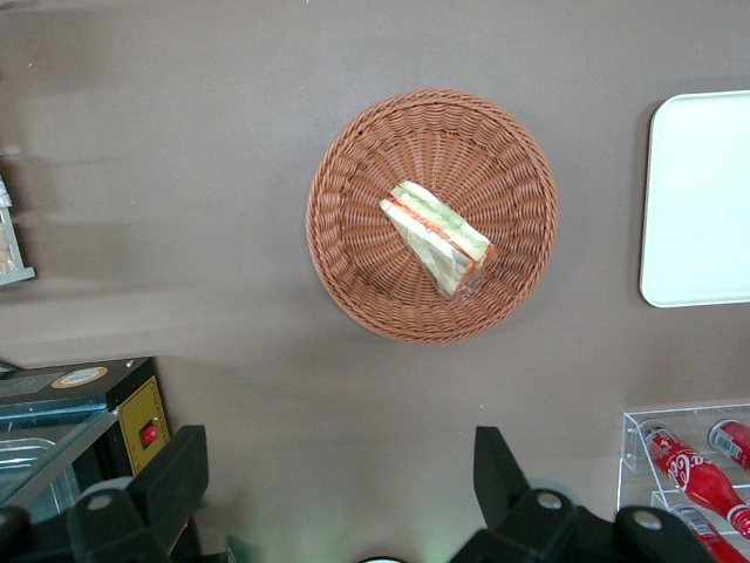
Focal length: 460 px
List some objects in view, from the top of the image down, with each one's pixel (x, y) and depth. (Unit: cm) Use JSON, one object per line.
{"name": "wicker basket", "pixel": [472, 154], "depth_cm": 55.4}
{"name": "white tray", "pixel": [696, 235], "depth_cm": 58.8}
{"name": "wrapped sandwich", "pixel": [449, 249], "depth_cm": 46.7}
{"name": "red soda can", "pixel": [697, 477], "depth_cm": 54.6}
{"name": "clear plastic bin", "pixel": [640, 482], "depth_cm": 67.3}

